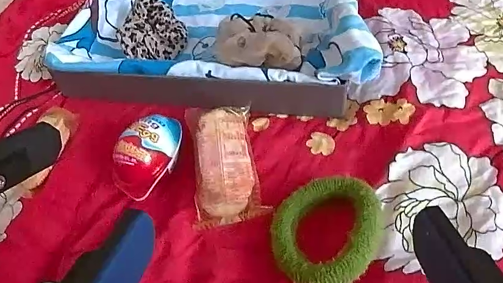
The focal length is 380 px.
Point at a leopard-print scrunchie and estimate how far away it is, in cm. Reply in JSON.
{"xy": [153, 28], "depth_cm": 37.5}
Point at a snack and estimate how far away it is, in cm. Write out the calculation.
Position in the image: (223, 163)
Edges: (195, 169), (253, 161)
Size in pixels = sqrt((253 - 195)^2 + (169 - 161)^2) = 59 px
Physical size ≈ 4.2 cm
Distance from the camera = focal length * physical size / size in pixels = 380 * 4.2 / 59 = 27.1 cm
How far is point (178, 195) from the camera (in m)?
0.264
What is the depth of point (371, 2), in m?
0.425
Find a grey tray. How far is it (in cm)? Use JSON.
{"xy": [205, 94], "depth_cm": 31.5}
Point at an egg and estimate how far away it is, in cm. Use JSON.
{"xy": [147, 154], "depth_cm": 25.5}
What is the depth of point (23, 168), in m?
0.117
